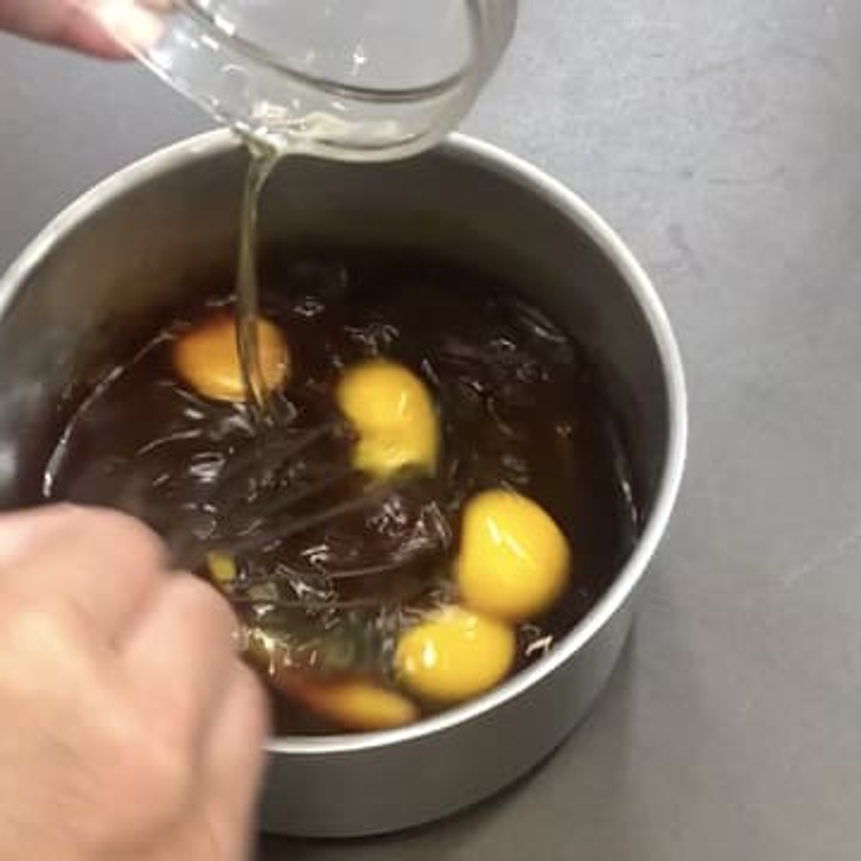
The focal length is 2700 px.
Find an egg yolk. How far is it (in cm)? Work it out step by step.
Position in the image: (350, 701)
Edges: (271, 680), (417, 718)
Span in the image = √((417 − 271)² + (718 − 680)²) = 151 px
Physical span ≈ 4.1 cm
Distance = focal length × physical span / span in the image = 2700 × 4.1 / 151 = 73.3 cm
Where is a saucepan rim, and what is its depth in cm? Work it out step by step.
Position in the image: (486, 159)
Edges: (5, 273), (673, 503)
Span in the image = √((673 − 5)² + (503 − 273)²) = 706 px
Physical span ≈ 19.3 cm
Distance = focal length × physical span / span in the image = 2700 × 19.3 / 706 = 73.8 cm
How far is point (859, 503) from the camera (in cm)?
77.1
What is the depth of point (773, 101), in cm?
85.0
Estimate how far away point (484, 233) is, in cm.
78.6
